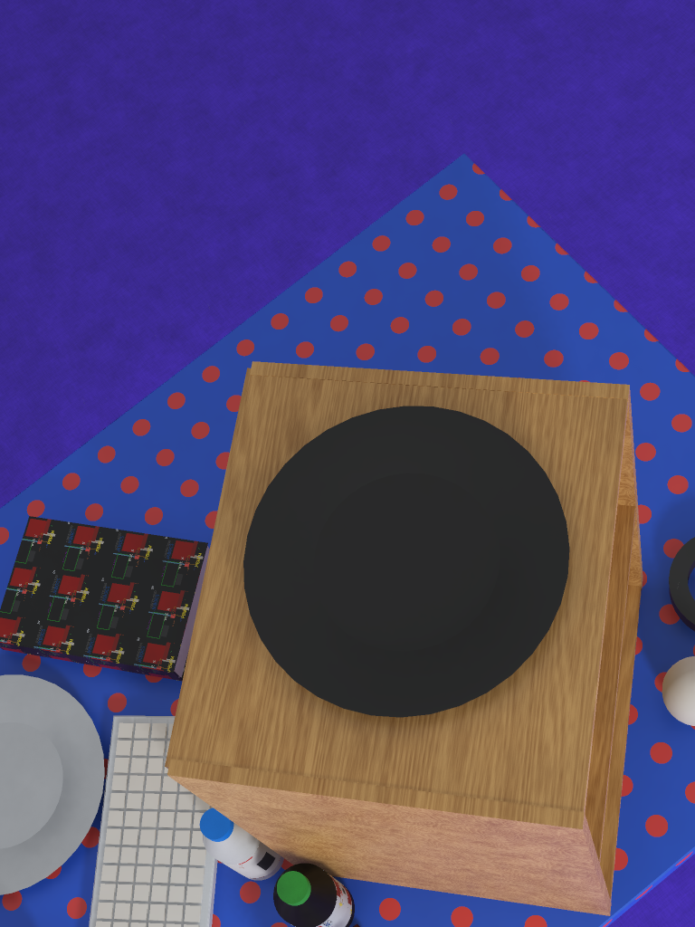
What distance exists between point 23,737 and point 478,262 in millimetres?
761

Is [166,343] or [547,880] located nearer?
[547,880]

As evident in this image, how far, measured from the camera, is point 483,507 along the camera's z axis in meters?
1.214

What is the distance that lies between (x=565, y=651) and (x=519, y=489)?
0.432 feet

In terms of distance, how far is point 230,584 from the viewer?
123.5cm

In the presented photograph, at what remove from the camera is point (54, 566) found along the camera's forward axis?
5.792 feet

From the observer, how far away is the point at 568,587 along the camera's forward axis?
1.180 m

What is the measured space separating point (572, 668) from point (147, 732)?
2.194 ft

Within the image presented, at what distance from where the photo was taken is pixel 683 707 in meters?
1.542

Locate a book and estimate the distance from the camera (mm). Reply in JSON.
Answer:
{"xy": [103, 597], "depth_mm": 1738}

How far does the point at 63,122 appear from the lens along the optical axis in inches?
125.58

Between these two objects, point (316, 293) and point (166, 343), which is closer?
point (316, 293)

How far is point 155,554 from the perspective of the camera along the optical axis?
5.731 ft

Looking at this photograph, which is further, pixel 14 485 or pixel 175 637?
pixel 14 485

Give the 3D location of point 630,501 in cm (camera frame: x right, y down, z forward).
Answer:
(26.1, 3.5, 143.1)

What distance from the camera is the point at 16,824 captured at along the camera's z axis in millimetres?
1686

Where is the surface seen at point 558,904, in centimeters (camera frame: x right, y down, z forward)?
(20.6, 43.1, 151.7)

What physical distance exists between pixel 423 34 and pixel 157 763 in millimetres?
1887
